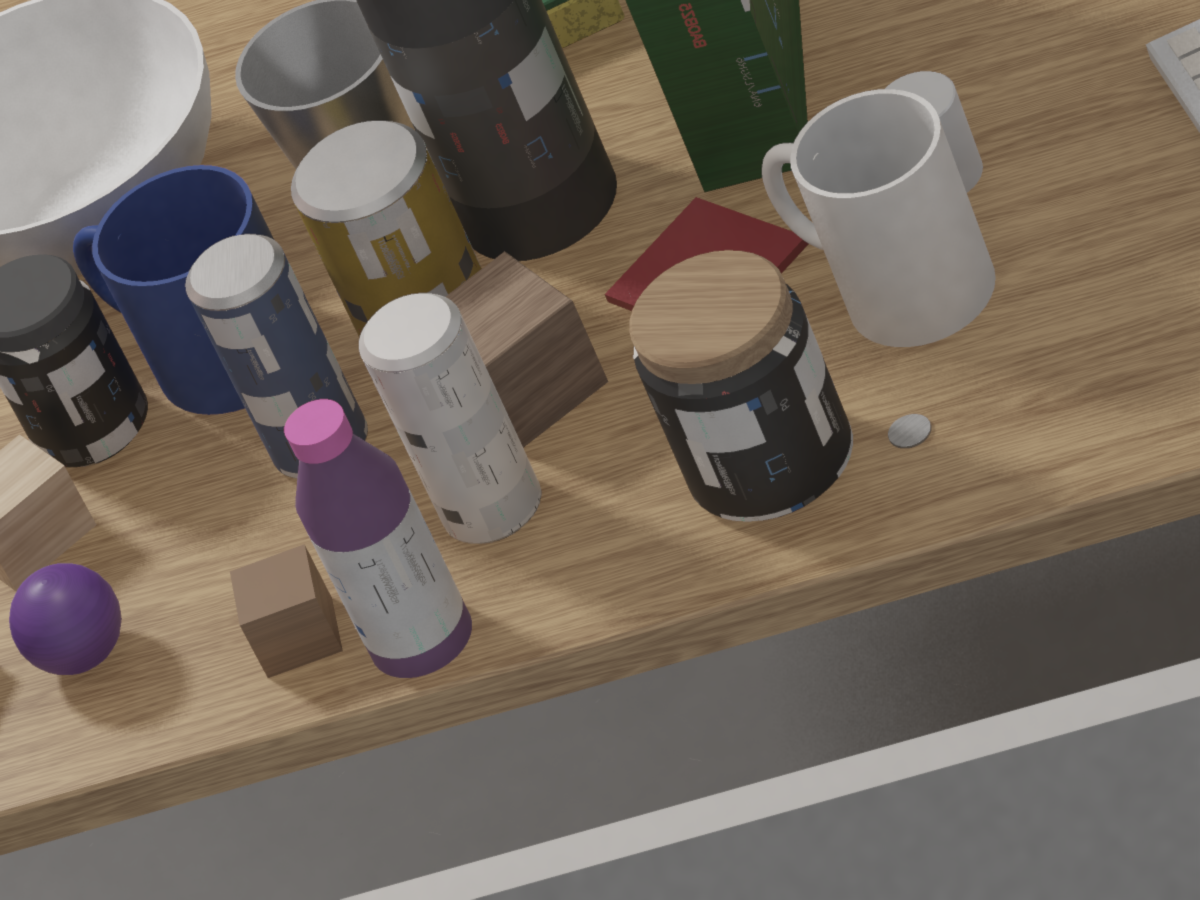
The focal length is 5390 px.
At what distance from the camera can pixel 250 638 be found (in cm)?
267.8

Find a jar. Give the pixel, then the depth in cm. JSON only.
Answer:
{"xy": [739, 386], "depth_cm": 259.6}

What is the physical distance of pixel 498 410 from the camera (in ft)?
8.778

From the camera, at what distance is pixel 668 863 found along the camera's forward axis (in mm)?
2206

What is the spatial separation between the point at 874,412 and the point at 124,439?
16.38 inches

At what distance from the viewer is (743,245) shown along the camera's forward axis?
110.38 inches

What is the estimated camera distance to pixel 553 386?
2749mm

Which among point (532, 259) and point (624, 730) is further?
point (624, 730)

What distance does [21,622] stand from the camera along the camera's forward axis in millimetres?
2713

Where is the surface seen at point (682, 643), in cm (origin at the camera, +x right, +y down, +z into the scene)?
(4.0, 9.5, 264.7)

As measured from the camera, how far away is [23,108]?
3.037m

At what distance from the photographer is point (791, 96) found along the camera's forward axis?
9.285 feet

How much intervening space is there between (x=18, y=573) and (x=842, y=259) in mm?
464

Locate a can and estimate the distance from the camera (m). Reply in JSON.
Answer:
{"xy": [450, 418], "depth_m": 2.651}

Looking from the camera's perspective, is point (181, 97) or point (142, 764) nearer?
point (142, 764)

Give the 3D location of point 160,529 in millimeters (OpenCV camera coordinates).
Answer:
(-228, 41, 2801)

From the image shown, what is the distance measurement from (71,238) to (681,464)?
1.356 feet

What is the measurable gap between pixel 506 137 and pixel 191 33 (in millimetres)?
241

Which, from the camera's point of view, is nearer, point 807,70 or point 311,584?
point 311,584
